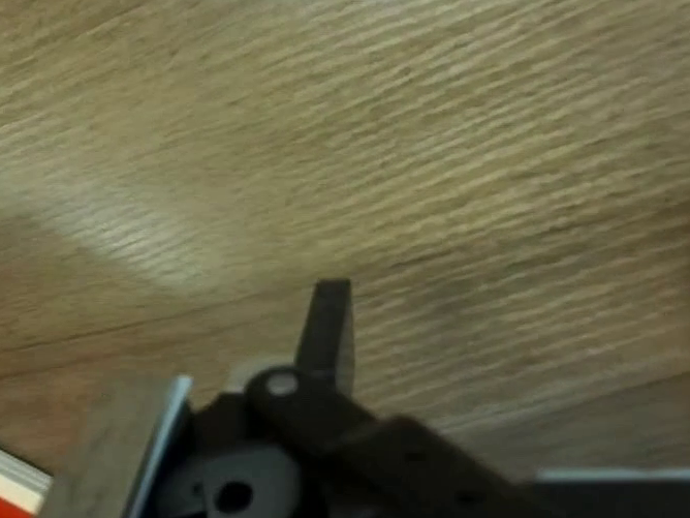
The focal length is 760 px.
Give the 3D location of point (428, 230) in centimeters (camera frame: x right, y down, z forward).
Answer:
(2.2, -0.8, 19.6)

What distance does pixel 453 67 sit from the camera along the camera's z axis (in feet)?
0.60

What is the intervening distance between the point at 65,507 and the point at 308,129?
124 mm

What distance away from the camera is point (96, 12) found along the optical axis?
0.682 feet

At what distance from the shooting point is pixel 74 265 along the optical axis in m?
0.23

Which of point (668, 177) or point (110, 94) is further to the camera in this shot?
point (110, 94)

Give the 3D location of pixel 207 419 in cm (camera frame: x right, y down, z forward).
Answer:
(-2.0, 2.4, 11.8)

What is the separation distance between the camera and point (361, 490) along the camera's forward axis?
9.0cm

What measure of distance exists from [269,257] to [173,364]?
0.155 feet

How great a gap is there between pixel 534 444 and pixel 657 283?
56 millimetres

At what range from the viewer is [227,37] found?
19.8 cm

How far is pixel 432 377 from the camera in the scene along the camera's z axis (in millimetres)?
208

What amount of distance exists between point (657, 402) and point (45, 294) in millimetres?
178

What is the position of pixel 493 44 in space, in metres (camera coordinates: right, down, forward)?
(0.035, -0.051, 0.177)

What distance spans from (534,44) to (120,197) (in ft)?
0.40

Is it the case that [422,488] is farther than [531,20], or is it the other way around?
[531,20]

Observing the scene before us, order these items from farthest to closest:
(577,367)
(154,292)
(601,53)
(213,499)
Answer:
(154,292) → (577,367) → (601,53) → (213,499)

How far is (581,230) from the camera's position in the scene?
7.22 inches

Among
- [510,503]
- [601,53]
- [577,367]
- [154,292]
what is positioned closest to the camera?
[510,503]

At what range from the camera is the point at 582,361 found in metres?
0.19

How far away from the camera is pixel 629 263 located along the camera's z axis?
182 millimetres

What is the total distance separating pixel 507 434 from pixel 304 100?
0.10 meters
